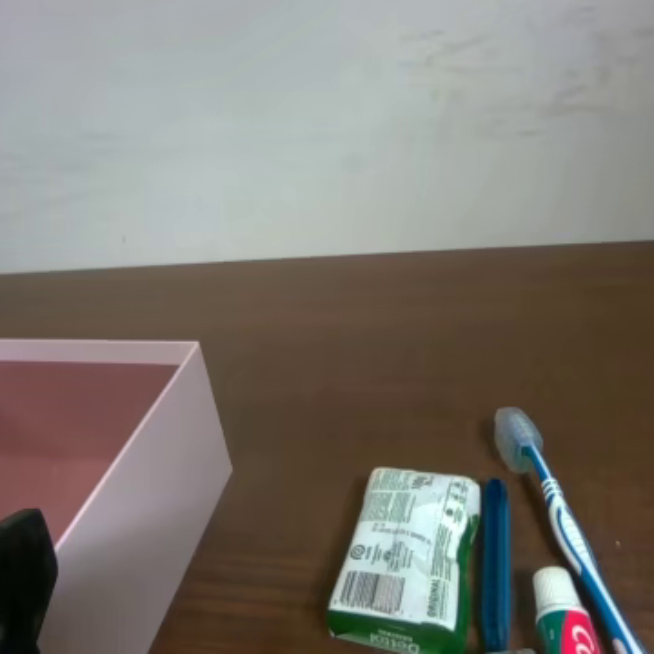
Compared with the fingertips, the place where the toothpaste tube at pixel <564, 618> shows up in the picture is lower.
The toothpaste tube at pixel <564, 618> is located 180 mm from the end effector's fingertips.
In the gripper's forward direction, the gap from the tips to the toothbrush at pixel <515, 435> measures 202 mm.
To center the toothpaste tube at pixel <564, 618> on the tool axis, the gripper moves 89 mm right and 129 mm down.
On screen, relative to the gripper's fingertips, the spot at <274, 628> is lower.
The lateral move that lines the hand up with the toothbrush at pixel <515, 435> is 99 mm right.
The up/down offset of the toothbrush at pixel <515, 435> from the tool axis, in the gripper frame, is 121 mm down.
